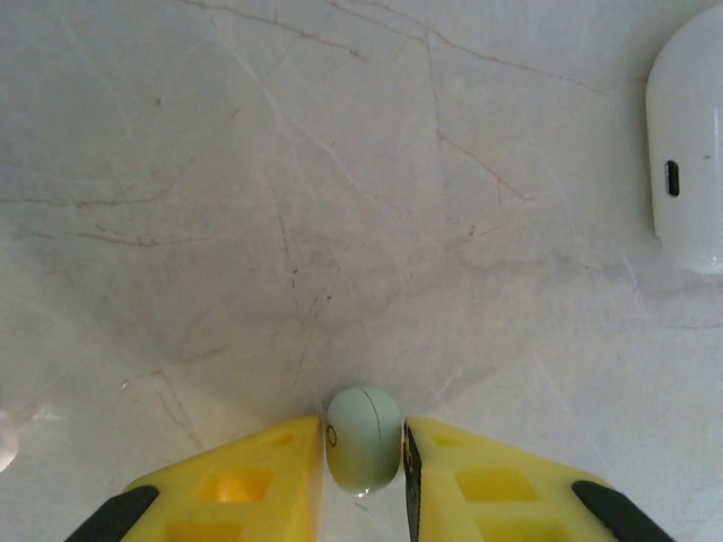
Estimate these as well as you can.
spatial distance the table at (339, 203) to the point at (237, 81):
3cm
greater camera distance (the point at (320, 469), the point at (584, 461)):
the point at (584, 461)
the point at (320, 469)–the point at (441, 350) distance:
4cm
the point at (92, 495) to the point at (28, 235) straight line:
5cm
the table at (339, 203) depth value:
8cm
